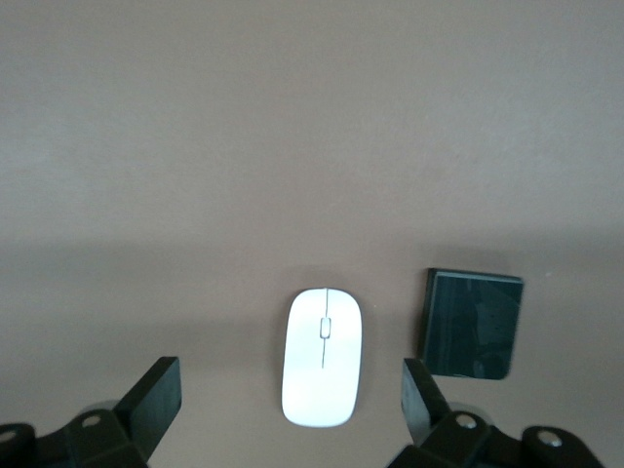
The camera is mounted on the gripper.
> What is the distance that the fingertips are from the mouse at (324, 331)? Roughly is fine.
around 12 centimetres
